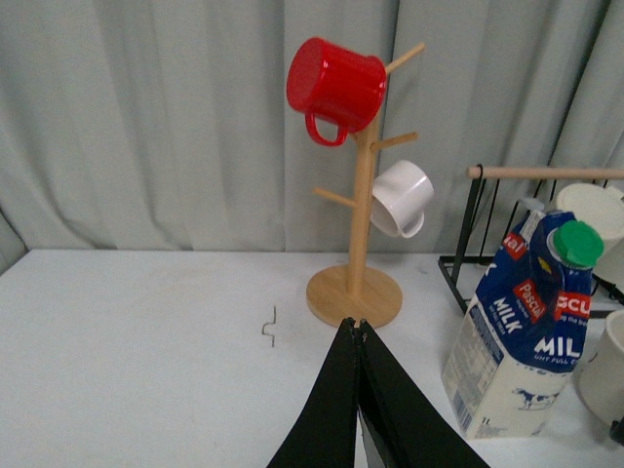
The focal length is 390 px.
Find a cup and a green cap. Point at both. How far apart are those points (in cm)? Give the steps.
Cup: at (334, 83), depth ≈ 33.0 cm
Green cap: at (579, 246), depth ≈ 24.9 cm
Difference in the image plane ≈ 20.6 cm
Depth difference = 33.0 - 24.9 = 8.1 cm
Distance = sqrt(difference in the image plane^2 + depth difference^2) = sqrt(20.6^2 + 8.1^2) = 22.1 cm
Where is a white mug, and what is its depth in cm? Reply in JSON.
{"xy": [601, 380], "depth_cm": 35.5}
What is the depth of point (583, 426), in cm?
35.8
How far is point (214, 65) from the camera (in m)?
0.431
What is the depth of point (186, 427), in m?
0.351
